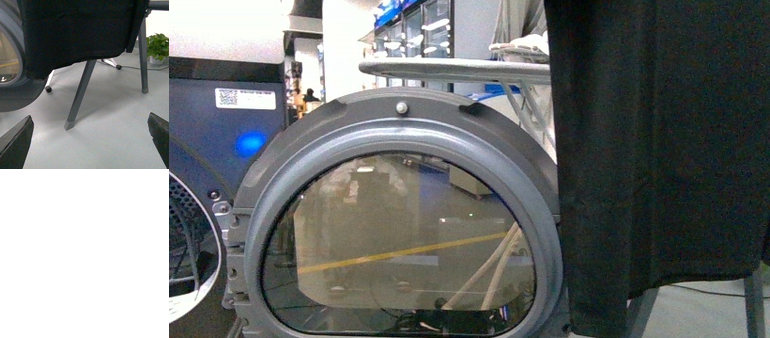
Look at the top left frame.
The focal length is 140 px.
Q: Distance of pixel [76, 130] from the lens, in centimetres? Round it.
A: That's 81 centimetres.
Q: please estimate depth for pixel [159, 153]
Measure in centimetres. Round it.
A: I'd estimate 9 centimetres.
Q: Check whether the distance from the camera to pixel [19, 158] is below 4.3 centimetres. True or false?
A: false
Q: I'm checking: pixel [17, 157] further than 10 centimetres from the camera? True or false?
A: false
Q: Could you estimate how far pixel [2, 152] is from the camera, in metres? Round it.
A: It's 0.06 metres away.
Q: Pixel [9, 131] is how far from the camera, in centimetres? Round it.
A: Pixel [9, 131] sits about 8 centimetres away.
